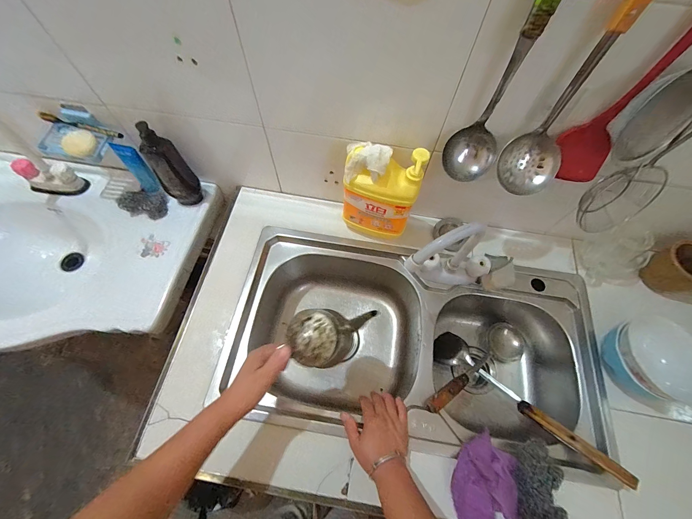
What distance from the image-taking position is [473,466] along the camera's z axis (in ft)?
1.60

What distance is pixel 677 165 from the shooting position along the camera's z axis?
2.465ft

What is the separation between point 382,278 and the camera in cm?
78.6

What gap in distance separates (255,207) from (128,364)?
3.544 feet

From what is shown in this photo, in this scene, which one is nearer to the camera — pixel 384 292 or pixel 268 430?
pixel 268 430

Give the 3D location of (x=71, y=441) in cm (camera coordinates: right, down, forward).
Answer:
(-113.9, 75.3, 122.9)

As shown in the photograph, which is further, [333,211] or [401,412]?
[333,211]

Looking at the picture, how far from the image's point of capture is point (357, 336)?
790 millimetres

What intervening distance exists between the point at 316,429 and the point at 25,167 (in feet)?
3.06

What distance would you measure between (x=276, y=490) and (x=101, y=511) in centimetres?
26.8

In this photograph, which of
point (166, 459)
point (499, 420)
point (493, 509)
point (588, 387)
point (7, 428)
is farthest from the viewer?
point (7, 428)

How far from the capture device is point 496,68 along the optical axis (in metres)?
0.41

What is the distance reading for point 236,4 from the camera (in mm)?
400

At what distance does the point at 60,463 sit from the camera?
1.20 meters

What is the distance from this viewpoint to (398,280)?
0.77 meters

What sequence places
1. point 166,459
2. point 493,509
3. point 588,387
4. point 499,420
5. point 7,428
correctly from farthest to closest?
point 7,428 → point 499,420 → point 588,387 → point 493,509 → point 166,459

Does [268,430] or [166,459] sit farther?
[268,430]

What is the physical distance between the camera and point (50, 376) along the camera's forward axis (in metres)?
1.29

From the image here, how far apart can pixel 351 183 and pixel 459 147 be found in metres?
0.20

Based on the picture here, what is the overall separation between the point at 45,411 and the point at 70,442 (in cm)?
18.4

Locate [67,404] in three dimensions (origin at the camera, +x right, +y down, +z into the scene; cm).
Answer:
(-119.4, 61.9, 127.1)

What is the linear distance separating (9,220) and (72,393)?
2.996 ft

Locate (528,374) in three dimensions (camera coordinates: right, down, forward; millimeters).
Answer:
(436, 274, 709)
